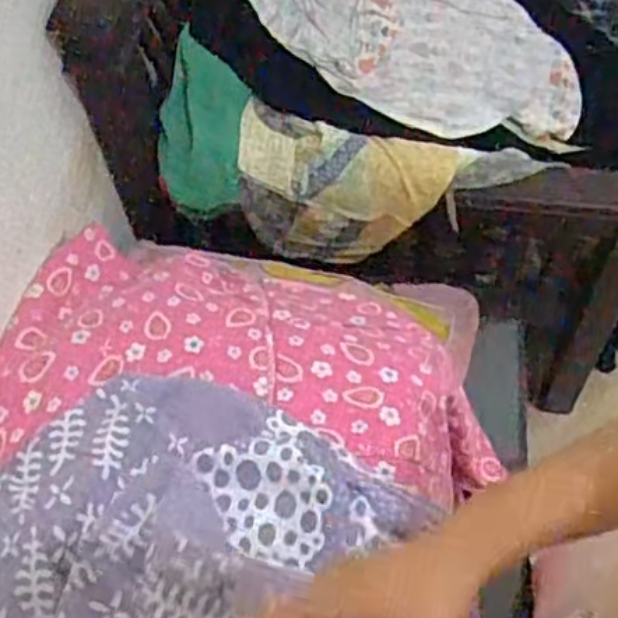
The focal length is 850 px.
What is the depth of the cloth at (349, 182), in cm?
101.1
